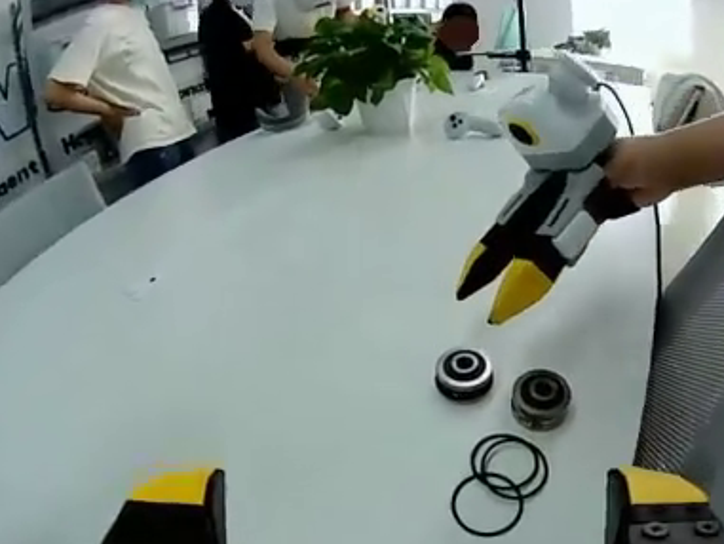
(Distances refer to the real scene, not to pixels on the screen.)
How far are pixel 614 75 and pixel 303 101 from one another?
302.0 centimetres

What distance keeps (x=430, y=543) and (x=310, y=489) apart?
0.285 feet

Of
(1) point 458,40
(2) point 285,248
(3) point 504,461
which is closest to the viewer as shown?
(3) point 504,461

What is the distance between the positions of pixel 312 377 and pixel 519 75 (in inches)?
73.24

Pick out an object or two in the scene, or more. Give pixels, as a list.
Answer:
- rings (498,482)

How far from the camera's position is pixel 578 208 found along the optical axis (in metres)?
0.24

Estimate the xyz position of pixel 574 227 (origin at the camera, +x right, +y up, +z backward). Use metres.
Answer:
(0.144, 0.032, -0.245)

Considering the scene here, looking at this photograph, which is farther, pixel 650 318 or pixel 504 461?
pixel 650 318

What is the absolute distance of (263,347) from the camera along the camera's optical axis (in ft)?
1.20

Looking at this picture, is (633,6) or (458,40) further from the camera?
(633,6)

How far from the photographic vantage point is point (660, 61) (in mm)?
3437

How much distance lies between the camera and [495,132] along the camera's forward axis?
78.9 centimetres

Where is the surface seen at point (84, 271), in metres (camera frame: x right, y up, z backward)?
(-0.533, 0.010, -0.630)

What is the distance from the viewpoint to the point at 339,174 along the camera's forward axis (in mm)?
728

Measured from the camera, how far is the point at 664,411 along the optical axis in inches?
9.17

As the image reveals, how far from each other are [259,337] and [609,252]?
386 mm

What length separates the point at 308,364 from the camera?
0.34 metres

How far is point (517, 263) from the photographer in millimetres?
265
